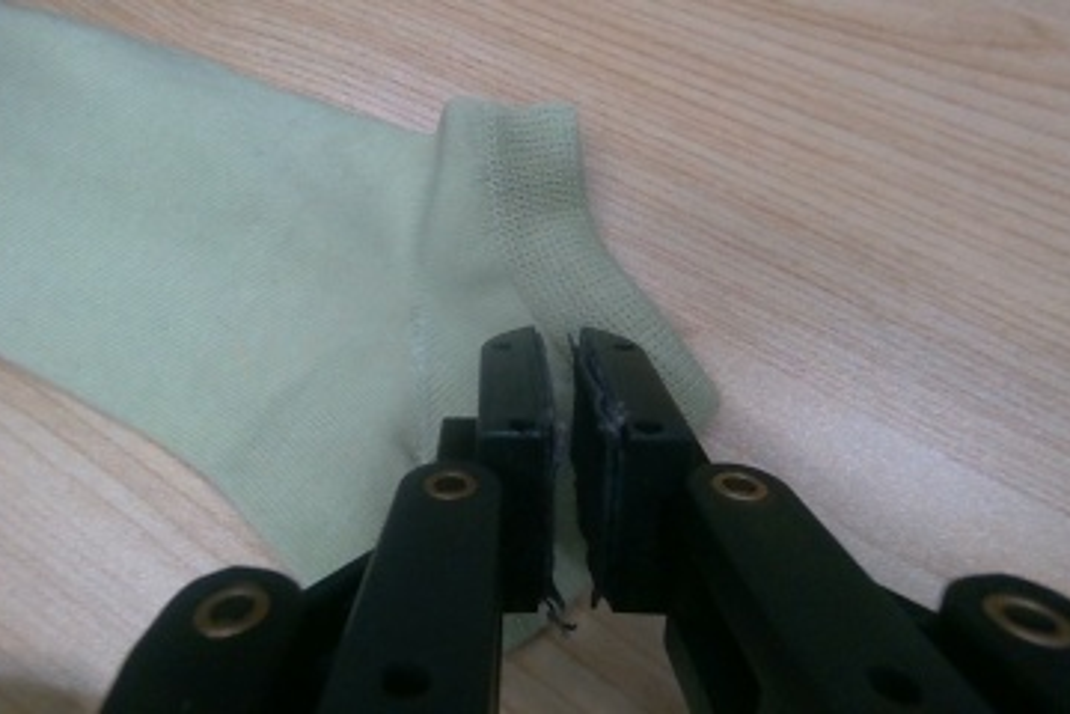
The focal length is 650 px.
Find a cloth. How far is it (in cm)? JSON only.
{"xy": [245, 260], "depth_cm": 10.7}
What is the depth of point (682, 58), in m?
0.138
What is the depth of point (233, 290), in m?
0.105
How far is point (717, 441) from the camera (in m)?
0.112
